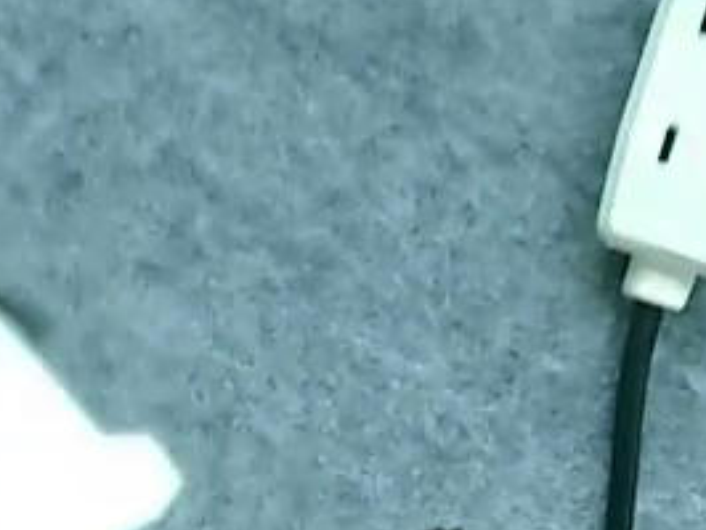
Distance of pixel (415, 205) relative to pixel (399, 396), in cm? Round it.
4 cm

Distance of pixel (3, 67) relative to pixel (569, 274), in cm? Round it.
11 cm

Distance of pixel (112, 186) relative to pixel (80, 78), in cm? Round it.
2 cm

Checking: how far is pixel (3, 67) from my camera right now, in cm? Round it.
25 cm

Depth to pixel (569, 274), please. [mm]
218 mm

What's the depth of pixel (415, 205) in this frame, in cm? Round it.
23 cm

